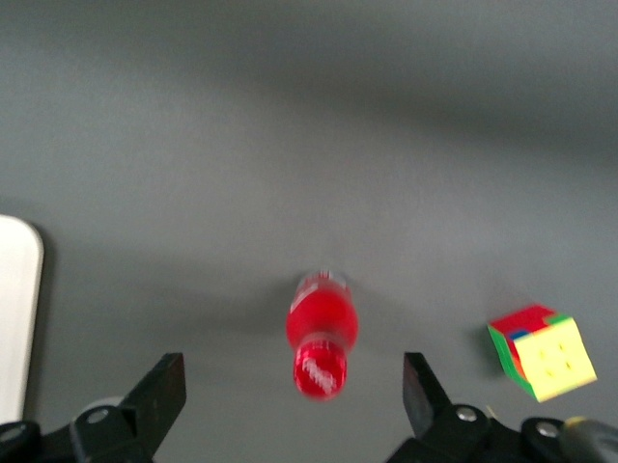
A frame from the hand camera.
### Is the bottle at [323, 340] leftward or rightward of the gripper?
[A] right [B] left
[A]

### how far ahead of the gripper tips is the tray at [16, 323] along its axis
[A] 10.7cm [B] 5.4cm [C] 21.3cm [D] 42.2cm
[C]

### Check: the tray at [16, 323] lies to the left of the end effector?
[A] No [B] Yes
[B]

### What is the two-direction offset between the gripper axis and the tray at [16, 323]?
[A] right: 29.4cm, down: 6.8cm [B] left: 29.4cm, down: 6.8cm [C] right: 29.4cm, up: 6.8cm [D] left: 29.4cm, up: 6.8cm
[B]

